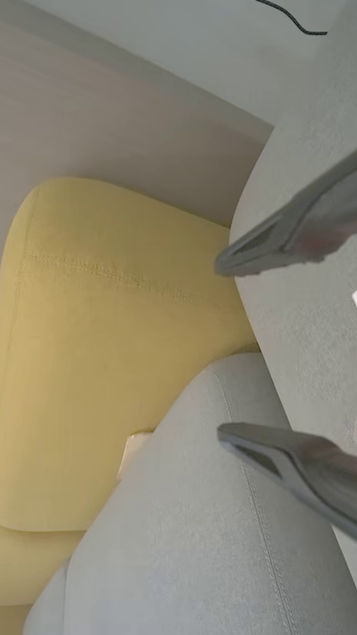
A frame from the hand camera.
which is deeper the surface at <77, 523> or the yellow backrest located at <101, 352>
surface at <77, 523>
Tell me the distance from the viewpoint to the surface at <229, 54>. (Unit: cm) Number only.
89.0
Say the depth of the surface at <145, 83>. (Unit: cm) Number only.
68.8
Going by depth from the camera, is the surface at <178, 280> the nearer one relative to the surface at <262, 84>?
Yep.
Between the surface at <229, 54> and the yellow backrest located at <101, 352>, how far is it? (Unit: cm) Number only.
73.8
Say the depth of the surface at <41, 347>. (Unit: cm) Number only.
65.3
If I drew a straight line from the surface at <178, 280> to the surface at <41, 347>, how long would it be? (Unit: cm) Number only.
26.3
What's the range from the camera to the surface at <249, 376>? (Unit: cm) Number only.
59.9
